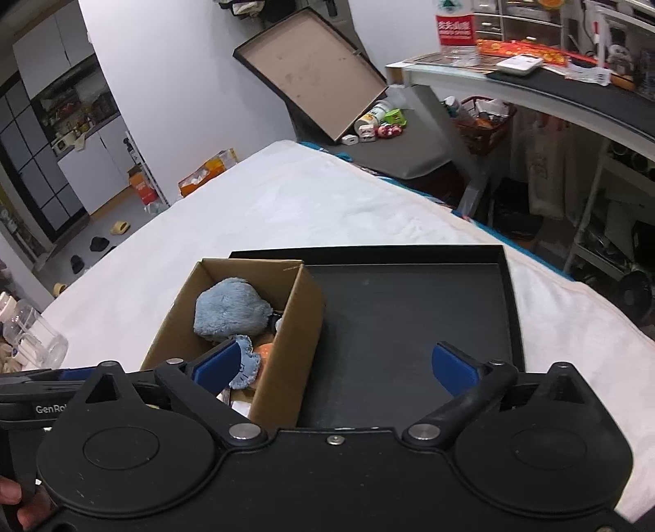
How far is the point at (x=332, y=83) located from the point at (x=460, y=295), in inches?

30.8

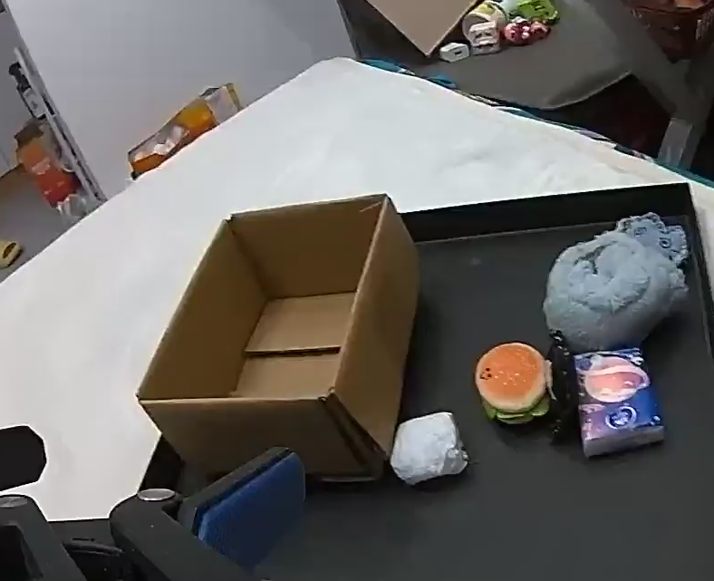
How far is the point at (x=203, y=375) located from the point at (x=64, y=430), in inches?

8.6

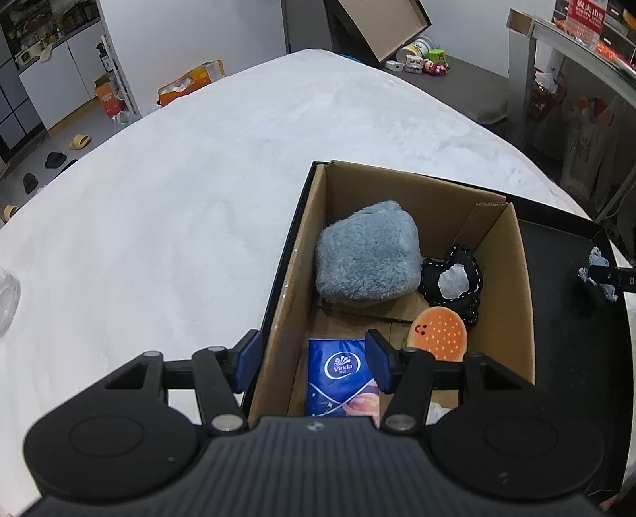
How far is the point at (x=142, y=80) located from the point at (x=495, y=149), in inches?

59.3

